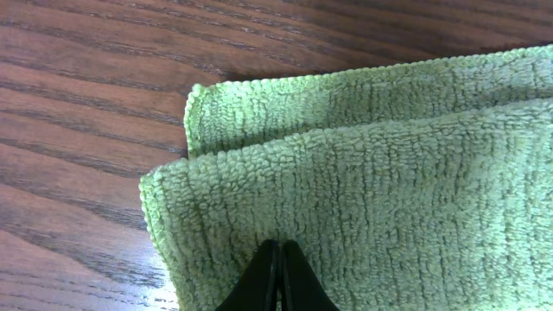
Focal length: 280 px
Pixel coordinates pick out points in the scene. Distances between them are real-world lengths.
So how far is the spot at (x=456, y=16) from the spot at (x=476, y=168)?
58 mm
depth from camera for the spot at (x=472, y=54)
103 mm
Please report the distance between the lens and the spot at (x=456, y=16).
103 mm
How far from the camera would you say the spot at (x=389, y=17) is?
103 mm
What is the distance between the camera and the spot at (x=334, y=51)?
102 mm
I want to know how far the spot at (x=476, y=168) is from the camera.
86 mm
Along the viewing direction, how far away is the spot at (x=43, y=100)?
100 mm
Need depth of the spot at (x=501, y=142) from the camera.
86 mm
